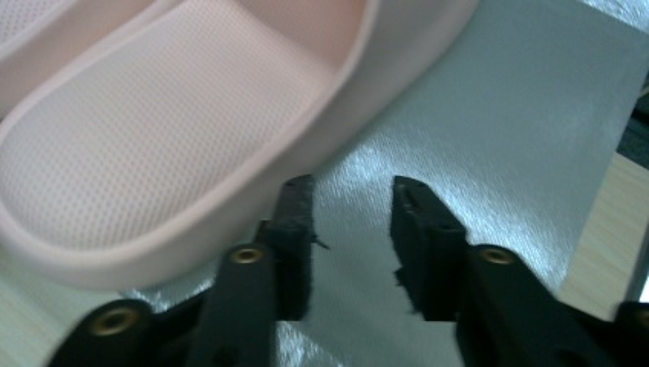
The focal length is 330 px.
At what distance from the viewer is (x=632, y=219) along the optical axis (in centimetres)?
34.0

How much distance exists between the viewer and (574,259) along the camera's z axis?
1.064 feet

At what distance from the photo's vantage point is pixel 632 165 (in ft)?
1.176

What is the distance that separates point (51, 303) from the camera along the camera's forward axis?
0.291 meters

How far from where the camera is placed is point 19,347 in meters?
0.277

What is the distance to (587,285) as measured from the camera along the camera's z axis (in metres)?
0.316

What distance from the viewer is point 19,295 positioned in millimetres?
291

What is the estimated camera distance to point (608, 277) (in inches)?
12.59

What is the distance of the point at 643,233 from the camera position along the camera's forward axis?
0.335 meters
